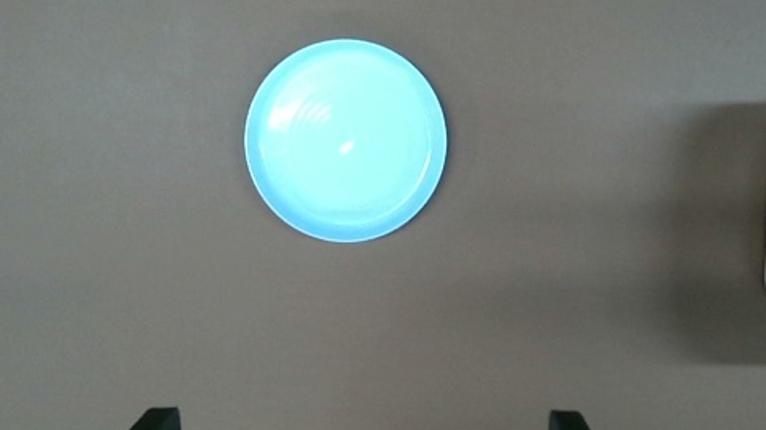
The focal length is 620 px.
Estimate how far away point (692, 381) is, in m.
0.617
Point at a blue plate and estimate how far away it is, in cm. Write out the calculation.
Position in the image: (346, 140)
Edges: (244, 141), (445, 141)
Apparent size = 445 − 244 = 201 px
True size ≈ 18.5 cm
Depth = focal length × true size / apparent size = 620 × 18.5 / 201 = 57.1 cm
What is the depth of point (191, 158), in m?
0.589
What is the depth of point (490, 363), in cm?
61.2
